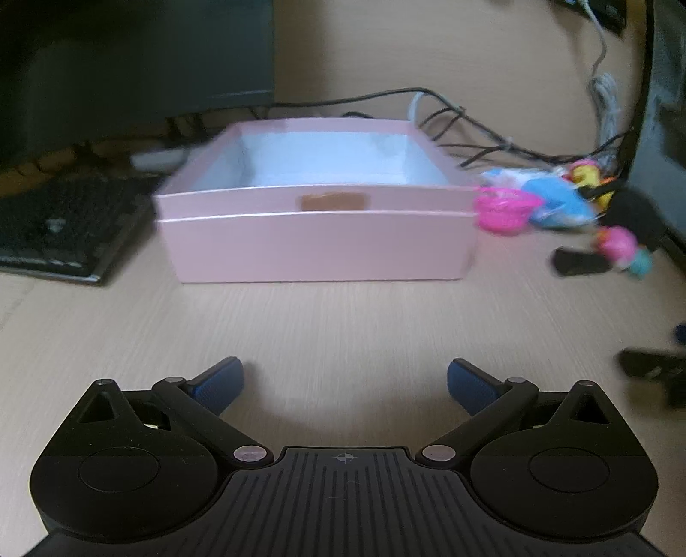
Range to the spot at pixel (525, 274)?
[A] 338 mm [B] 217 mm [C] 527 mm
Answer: B
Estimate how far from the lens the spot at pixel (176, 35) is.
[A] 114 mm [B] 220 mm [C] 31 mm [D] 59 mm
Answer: B
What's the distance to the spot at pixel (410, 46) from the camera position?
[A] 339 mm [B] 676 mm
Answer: A
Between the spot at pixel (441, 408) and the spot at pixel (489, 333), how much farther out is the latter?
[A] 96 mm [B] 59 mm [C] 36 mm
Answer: C
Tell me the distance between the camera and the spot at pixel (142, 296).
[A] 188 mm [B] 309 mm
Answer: A
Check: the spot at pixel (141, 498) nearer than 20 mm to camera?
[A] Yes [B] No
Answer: B
